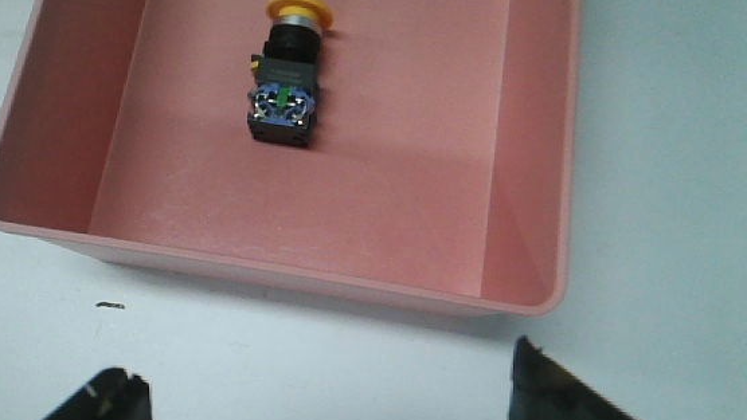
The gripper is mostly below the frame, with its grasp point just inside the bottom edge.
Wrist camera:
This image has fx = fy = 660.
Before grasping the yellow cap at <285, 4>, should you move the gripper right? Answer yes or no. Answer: No.
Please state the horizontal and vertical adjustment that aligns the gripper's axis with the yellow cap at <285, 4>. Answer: Left by 2.0 cm; up by 6.0 cm.
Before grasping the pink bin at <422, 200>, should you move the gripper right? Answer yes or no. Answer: Yes.
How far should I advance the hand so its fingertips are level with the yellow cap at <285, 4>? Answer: 28.7 cm.
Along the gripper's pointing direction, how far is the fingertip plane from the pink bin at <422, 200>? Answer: 25.5 cm.
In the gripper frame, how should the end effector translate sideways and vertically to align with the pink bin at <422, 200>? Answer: Right by 5.6 cm; down by 4.3 cm.
